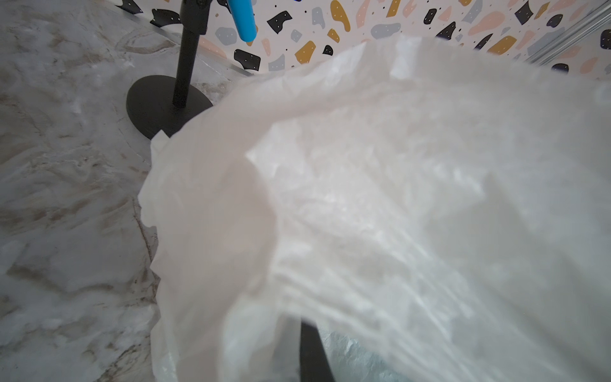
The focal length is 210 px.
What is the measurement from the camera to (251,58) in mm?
463

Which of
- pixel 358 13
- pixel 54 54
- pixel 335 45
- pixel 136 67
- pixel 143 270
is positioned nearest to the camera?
pixel 143 270

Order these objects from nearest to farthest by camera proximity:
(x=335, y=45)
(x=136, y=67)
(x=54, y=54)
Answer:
(x=54, y=54), (x=136, y=67), (x=335, y=45)

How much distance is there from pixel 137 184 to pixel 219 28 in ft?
1.08

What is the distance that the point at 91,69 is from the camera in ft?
0.89

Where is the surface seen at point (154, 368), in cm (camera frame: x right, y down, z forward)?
(-13.3, 14.2, 19.1)

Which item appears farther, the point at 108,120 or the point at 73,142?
the point at 108,120

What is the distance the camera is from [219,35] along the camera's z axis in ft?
1.36

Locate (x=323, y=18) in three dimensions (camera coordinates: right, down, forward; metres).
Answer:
(0.041, -0.336, 0.422)

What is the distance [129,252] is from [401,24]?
1.992 ft

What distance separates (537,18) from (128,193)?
2.837ft

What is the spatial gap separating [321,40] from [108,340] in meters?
0.55

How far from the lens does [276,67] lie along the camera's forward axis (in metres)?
0.49

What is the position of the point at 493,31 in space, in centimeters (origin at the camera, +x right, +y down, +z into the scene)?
(44.7, -36.9, 50.0)

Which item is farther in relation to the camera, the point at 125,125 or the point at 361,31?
the point at 361,31

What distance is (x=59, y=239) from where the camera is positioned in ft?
0.64

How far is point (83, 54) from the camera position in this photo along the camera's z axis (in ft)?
0.90

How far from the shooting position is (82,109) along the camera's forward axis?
0.25 meters

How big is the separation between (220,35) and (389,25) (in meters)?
0.35

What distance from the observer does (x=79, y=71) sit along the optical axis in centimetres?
26.3

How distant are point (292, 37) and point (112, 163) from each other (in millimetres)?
393

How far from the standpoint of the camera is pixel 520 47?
1.789 ft
